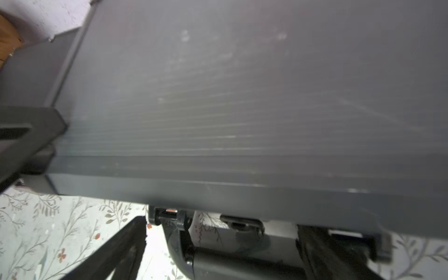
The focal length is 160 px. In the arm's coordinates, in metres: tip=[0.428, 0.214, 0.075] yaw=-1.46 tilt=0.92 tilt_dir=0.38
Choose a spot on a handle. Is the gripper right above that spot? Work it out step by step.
Handle: pixel (242, 257)
Spot straight below the gripper: (223, 226)
Error right in the image ≈ 0.000 m
Error up in the image ≈ -0.023 m
Image right, in the arm's axes = (cos(yaw), sin(yaw)) = (cos(-1.46), sin(-1.46)) = (0.111, -0.994)
Image up, in the arm's axes = (-sin(yaw), cos(yaw)) = (0.994, 0.111)
Move = error right × image right + error up × image up = 0.000 × (0.111, -0.994) + (-0.023) × (0.994, 0.111) = (-0.023, -0.003) m
Target = tip + move = (0.428, 0.214) + (-0.023, -0.003) = (0.405, 0.211) m
Length of the move = √((-0.023)² + (-0.003)²) = 0.023 m
Lined up (within 0.02 m)? 0.023 ≥ 0.02, so no
